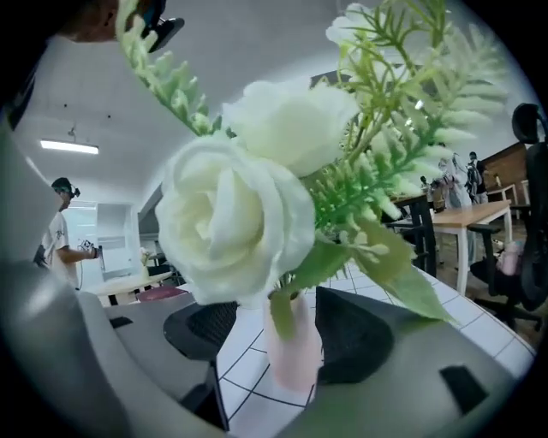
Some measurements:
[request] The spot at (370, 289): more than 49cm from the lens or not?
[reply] No
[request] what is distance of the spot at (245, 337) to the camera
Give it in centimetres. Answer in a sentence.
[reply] The picture puts the spot at (245, 337) at a depth of 19.1cm.
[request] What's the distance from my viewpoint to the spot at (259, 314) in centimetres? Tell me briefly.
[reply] The spot at (259, 314) lies at roughly 26.9cm from the camera.
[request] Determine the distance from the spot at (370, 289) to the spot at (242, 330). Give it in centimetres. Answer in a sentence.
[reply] The spot at (370, 289) and the spot at (242, 330) sit about 30.1cm from each other.
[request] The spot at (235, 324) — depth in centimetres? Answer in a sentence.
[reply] The picture puts the spot at (235, 324) at a depth of 23.6cm.
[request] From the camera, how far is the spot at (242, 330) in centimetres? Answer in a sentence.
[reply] Along the camera's viewing axis, the spot at (242, 330) is 21.2cm out.
